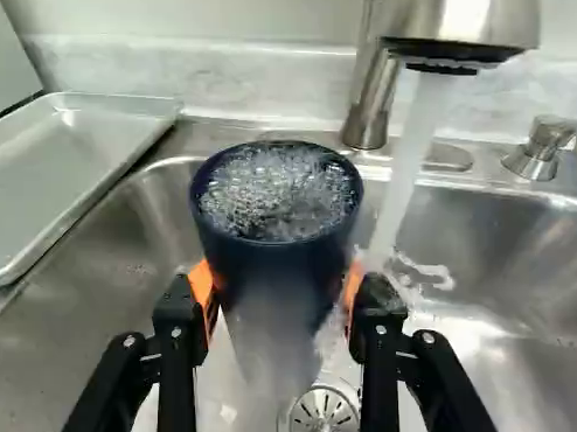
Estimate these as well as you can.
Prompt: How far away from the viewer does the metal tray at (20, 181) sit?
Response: 30 centimeters

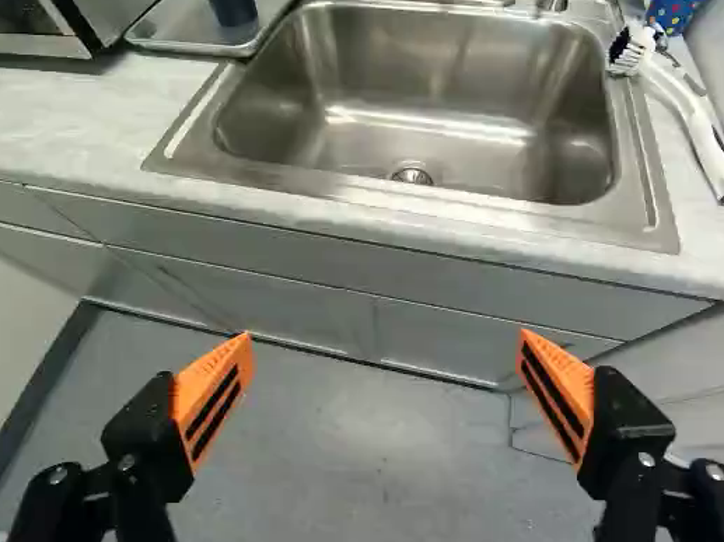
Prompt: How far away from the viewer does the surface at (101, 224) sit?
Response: 55 centimeters

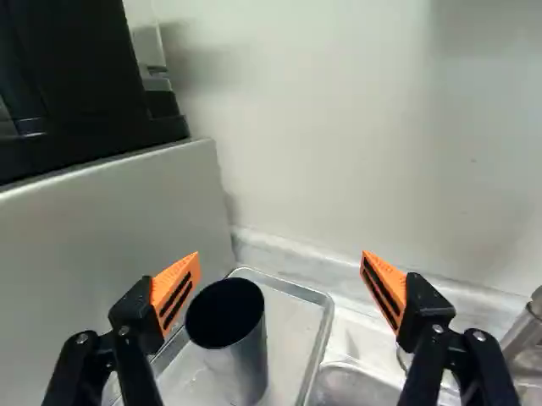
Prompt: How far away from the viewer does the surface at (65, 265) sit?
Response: 19 centimeters

